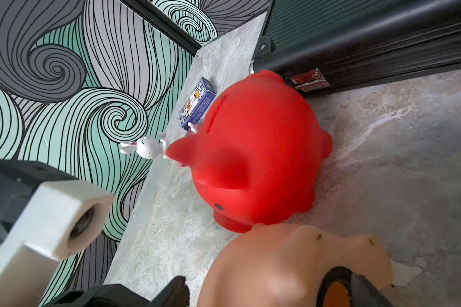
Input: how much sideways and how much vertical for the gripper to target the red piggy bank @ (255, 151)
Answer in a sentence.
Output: Shift it 0.006 meters left and 0.026 meters up.
